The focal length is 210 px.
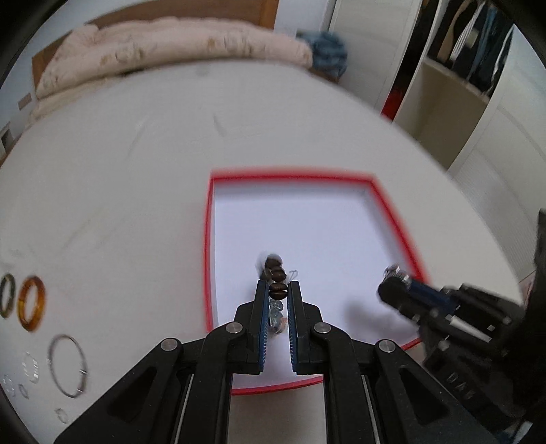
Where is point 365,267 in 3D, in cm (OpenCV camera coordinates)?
(9.6, 3.8, 21.4)

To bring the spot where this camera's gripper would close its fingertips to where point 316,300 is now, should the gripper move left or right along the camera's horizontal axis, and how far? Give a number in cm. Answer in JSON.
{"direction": "right", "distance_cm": 3.7}

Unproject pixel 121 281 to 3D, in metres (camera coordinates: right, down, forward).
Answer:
(-0.156, 0.049, 0.164)

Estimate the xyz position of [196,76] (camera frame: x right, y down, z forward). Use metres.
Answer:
(-0.300, -0.580, 0.578)

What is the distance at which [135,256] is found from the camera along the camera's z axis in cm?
18.3

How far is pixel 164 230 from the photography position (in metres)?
0.206

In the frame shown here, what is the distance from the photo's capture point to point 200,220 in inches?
8.74

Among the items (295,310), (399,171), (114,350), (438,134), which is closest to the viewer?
(295,310)

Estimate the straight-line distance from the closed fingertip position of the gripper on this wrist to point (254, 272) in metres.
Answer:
0.067

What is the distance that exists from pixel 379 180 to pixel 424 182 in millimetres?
153

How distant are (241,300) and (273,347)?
49 mm

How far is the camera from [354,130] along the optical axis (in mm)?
439

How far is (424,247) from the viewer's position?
255 millimetres

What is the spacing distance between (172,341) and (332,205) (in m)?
0.233

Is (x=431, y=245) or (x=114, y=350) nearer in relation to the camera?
(x=114, y=350)

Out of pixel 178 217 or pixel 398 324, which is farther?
pixel 178 217

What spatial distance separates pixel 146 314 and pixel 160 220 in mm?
107

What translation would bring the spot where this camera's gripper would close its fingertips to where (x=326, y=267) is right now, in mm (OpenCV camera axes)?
(50, 1, 78)

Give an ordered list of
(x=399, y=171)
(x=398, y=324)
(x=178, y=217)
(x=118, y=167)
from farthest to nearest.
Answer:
1. (x=399, y=171)
2. (x=118, y=167)
3. (x=178, y=217)
4. (x=398, y=324)

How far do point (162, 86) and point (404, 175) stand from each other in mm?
757

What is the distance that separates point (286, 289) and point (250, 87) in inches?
24.52

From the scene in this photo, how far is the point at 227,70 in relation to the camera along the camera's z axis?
0.661 metres

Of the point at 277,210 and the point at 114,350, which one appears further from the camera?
the point at 277,210

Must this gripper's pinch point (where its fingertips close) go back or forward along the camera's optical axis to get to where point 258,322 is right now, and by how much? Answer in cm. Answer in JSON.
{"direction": "back", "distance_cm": 4.4}

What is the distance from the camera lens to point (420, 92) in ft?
2.961

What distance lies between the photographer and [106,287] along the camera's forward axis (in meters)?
0.156

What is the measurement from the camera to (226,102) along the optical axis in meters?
0.429
